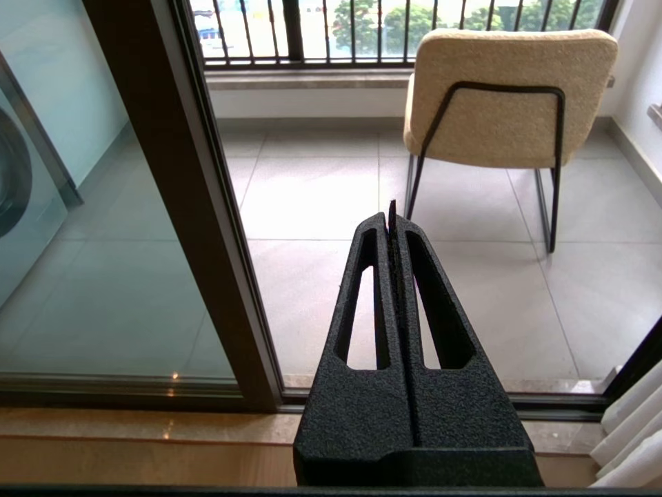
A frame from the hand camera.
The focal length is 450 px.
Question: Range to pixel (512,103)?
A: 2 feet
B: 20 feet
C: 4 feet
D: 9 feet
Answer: C

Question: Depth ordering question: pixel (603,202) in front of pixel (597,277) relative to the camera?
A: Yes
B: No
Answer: B

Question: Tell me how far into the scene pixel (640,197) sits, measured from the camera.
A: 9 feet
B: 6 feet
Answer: B

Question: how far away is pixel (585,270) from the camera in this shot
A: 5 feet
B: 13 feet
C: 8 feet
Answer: A

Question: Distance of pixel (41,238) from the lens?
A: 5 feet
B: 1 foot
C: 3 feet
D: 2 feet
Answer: C

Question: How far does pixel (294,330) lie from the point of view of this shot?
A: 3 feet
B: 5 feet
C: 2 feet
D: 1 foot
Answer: B

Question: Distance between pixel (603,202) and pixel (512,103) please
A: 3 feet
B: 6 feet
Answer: A

